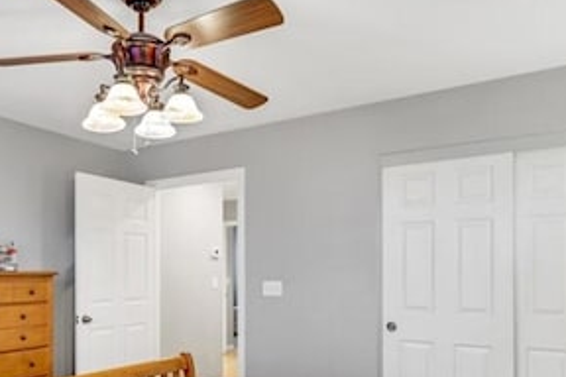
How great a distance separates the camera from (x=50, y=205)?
4.24 m

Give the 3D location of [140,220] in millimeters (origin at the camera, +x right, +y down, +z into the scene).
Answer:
(-1244, 285, 4685)

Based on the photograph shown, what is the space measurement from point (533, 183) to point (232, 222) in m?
5.33

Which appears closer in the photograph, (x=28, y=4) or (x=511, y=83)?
(x=28, y=4)

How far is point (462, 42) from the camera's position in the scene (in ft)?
10.5

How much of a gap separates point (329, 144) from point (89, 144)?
6.69ft

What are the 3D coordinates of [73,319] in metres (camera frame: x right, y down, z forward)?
(-1.72, 1.07, 4.24)

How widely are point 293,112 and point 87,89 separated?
1.52 meters

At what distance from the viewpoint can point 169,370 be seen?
2.86 m

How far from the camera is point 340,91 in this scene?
12.7 ft

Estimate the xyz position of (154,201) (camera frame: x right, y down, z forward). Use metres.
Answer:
(-1.16, 0.12, 4.85)

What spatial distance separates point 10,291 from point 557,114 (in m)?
3.50

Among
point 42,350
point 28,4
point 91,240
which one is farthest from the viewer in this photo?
point 91,240

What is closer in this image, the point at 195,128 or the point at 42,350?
the point at 42,350

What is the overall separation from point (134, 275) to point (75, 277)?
22.6 inches

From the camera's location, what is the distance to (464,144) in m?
3.84

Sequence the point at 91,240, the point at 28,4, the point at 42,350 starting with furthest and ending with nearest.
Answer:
the point at 91,240 → the point at 42,350 → the point at 28,4

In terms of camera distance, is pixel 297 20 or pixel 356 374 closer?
pixel 297 20

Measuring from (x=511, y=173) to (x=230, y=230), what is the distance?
19.1ft

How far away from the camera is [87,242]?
163 inches

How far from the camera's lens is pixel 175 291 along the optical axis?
546 cm

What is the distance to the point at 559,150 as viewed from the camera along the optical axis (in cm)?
363

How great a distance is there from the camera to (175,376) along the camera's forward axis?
2.92m
